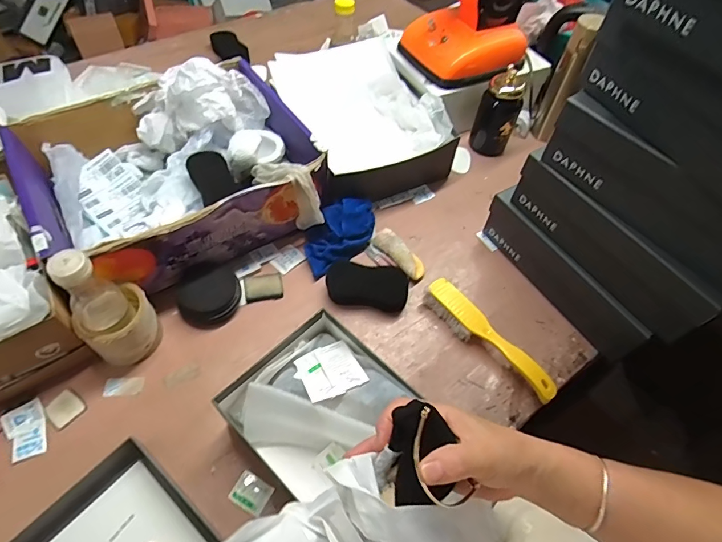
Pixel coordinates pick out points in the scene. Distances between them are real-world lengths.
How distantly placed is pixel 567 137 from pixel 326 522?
0.511m

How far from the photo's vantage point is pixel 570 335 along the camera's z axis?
668 millimetres

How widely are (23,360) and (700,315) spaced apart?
81.7 cm

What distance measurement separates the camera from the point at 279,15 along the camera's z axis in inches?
45.71

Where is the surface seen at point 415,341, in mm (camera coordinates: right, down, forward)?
(82, 106, 653)

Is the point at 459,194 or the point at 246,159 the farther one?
the point at 459,194

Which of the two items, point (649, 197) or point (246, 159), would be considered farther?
point (246, 159)

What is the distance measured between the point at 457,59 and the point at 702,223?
51.4 centimetres

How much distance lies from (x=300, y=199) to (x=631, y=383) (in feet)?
3.412

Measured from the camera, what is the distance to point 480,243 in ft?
2.517

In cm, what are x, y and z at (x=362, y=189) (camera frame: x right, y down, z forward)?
(0.3, -17.4, 93.4)

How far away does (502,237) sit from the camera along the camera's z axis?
2.401ft

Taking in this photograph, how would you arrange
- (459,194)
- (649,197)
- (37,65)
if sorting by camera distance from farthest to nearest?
1. (37,65)
2. (459,194)
3. (649,197)

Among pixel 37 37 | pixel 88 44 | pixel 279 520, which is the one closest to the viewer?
pixel 279 520

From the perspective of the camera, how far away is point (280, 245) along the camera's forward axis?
0.736 meters

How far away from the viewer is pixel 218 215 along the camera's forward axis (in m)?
0.614

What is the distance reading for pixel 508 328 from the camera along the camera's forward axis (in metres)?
0.688

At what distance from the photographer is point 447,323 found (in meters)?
0.665

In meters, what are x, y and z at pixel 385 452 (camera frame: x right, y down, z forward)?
(0.019, 0.138, 0.331)

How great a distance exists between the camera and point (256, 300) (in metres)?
0.675

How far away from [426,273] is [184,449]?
44.3 cm

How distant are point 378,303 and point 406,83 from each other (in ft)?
1.500

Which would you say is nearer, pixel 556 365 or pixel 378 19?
pixel 556 365
